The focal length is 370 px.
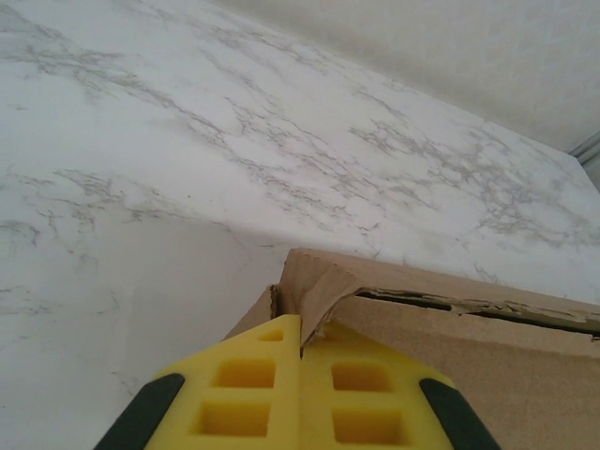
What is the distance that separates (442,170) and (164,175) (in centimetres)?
35.9

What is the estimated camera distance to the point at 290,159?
0.38 metres

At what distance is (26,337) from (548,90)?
80.6cm

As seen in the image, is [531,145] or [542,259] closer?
[542,259]

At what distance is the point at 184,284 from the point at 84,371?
7.8cm

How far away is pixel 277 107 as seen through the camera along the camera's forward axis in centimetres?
41.7

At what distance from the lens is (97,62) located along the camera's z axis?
34.1cm

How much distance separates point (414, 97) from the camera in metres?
0.58

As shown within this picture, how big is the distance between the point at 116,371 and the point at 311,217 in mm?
200

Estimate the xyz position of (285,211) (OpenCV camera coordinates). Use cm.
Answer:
(-1.2, -1.1, 33.5)

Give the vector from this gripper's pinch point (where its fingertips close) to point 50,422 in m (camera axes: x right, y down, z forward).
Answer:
(-0.129, 0.073, 0.093)

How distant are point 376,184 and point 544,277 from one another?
0.25 m

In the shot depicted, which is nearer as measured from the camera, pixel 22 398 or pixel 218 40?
pixel 22 398

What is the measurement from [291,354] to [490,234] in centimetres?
45.1

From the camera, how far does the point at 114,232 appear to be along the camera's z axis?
0.846ft

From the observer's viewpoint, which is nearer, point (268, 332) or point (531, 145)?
point (268, 332)

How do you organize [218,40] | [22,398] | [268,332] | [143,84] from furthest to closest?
[218,40] > [143,84] > [22,398] > [268,332]

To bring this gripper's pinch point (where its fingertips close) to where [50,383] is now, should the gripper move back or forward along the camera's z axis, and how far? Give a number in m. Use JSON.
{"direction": "forward", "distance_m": 0.101}

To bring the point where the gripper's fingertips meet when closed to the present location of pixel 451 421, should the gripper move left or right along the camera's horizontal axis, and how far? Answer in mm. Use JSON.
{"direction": "right", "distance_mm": 21}

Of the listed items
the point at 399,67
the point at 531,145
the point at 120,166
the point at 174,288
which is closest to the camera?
the point at 174,288

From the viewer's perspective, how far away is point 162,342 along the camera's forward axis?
0.759ft

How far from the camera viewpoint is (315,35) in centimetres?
55.0

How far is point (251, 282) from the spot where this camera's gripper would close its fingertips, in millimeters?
190

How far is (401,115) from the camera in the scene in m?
0.53

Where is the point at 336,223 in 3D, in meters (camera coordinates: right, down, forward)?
(0.036, 0.000, 0.353)

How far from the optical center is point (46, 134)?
27.8 centimetres

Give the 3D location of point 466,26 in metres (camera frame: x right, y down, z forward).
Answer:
(0.254, -0.297, 0.549)
